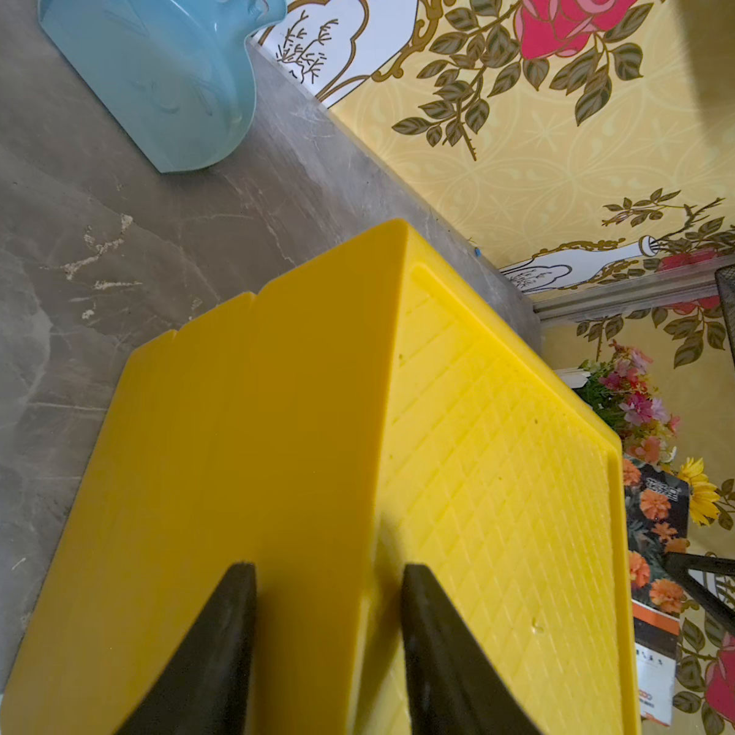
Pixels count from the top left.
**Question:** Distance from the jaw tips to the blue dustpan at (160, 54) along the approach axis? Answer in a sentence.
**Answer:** Counting only the direction the gripper points, the blue dustpan at (160, 54) is ahead of the jaw tips by 309 mm.

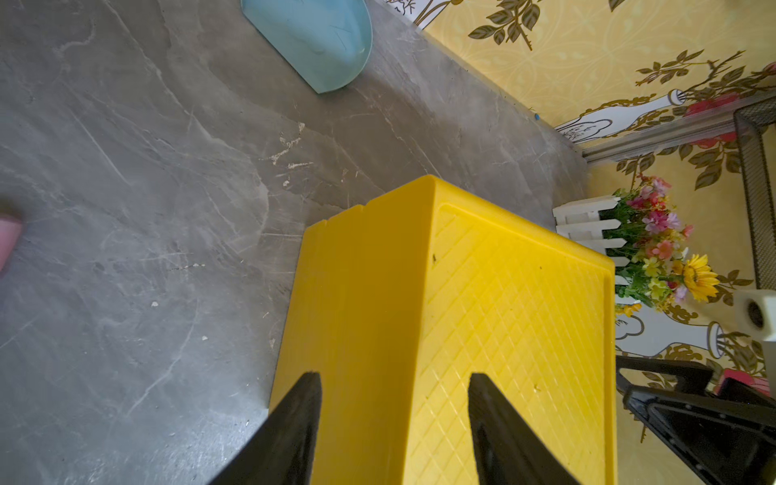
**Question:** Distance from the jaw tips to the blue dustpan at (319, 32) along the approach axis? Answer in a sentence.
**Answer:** Counting only the direction the gripper points, the blue dustpan at (319, 32) is ahead of the jaw tips by 341 mm.

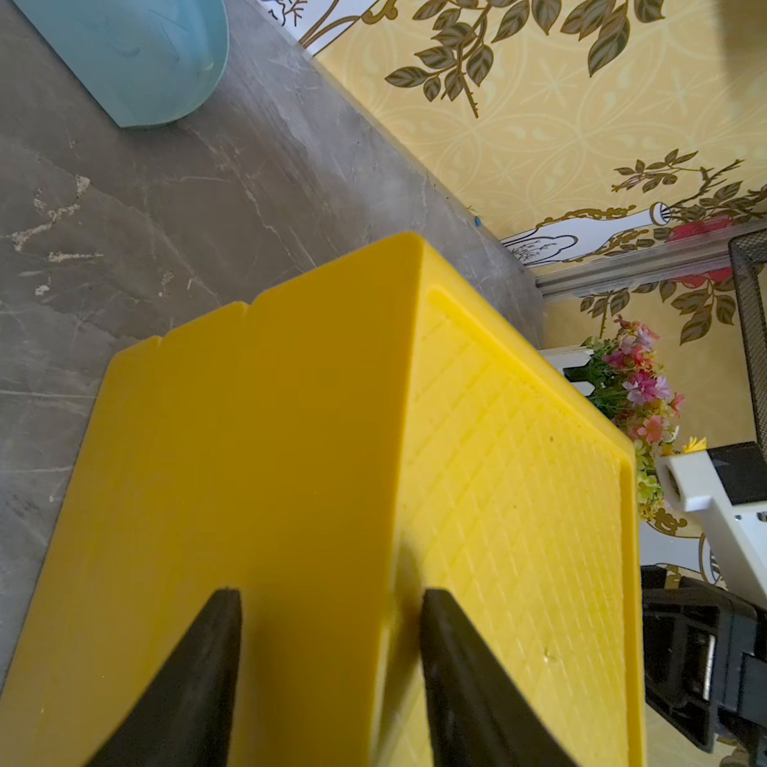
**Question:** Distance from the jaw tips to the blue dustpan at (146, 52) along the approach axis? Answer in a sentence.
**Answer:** Counting only the direction the gripper points, the blue dustpan at (146, 52) is ahead of the jaw tips by 284 mm.

